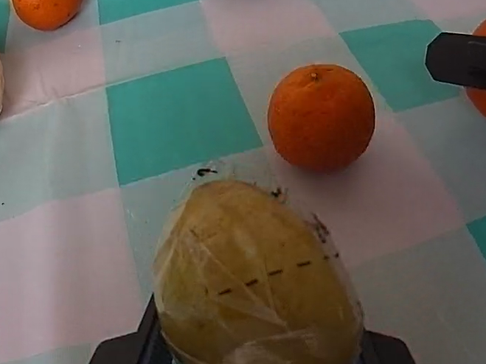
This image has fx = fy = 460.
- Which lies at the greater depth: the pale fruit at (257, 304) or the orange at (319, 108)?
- The orange
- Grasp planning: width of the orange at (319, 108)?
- 3.6 centimetres
